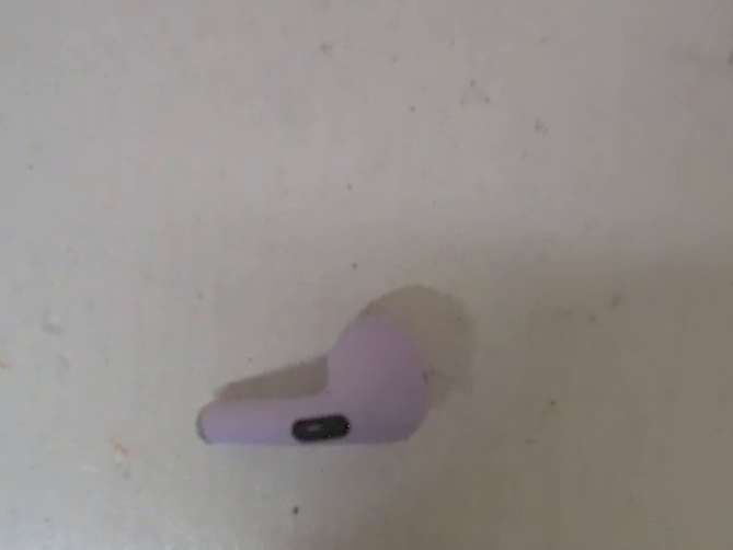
Prompt: Give the depth of pixel (x=293, y=456) relative to the camera.
Response: 11cm.

Prompt: How far back from the lens is pixel (x=169, y=140)?
Response: 11cm.

Prompt: What's the range from the camera to pixel (x=711, y=415)?
Response: 10cm.

